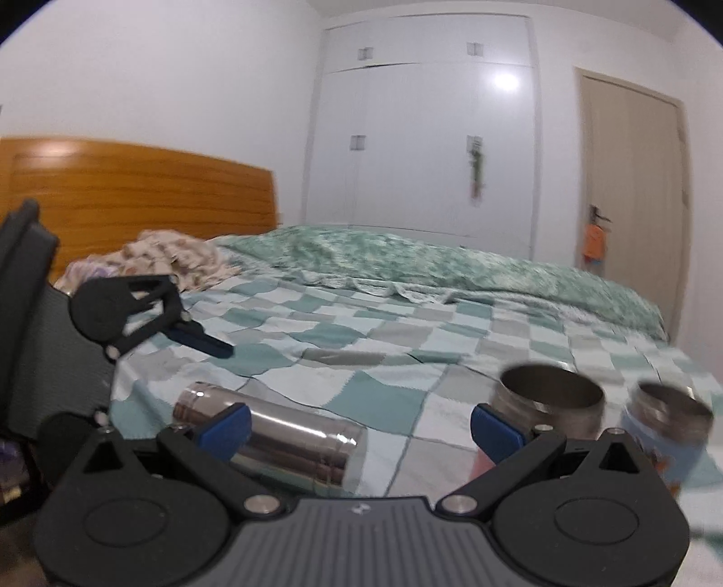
Prompt: How far does the camera sit from the steel cup at (290, 438), in m?
Response: 0.198

Prompt: How far does the camera sit from the wooden headboard at (136, 197), in m?
Response: 1.151

Prompt: How far does the camera sit from the green quilt at (452, 270), in m?
Response: 1.066

Prompt: How far does the camera sit from the spot at pixel (609, 381), in m?
Response: 0.468

Prompt: How far does the camera sit from the spot at pixel (629, 165), in m?
Response: 1.501

Prompt: How far does the camera sit from the spot at pixel (528, 225), in m?
Response: 1.905

